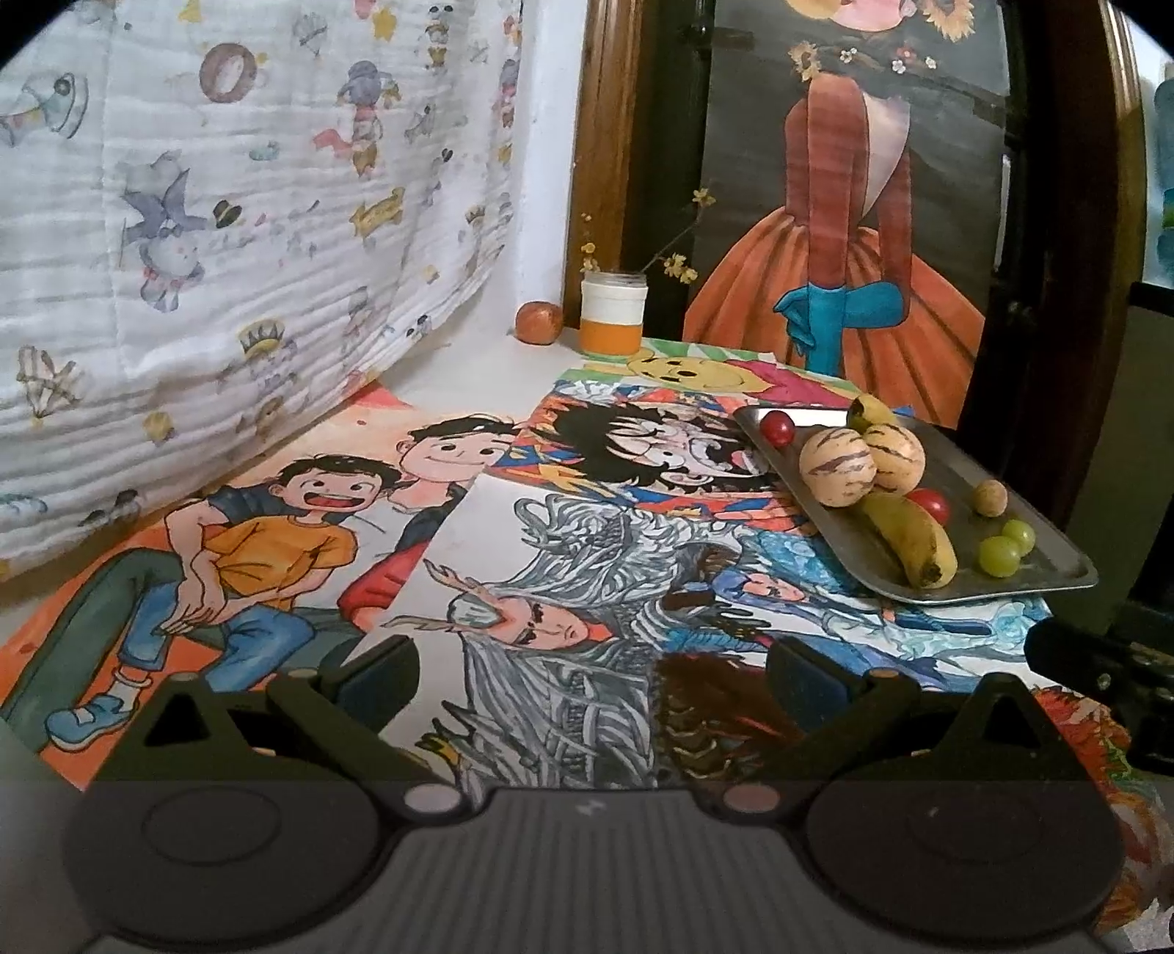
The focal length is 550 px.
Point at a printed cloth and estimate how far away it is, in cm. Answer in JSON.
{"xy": [221, 221], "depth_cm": 19.1}
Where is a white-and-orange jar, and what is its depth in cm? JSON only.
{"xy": [615, 316], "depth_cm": 63.5}
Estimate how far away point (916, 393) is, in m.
0.908
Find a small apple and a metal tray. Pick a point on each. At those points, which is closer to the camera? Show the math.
Small apple: pixel (540, 323), depth ≈ 68.1 cm
Metal tray: pixel (1043, 580), depth ≈ 24.3 cm
Depths: 24.3 < 68.1
Answer: metal tray
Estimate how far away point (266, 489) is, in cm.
27.0
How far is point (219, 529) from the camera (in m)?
0.227
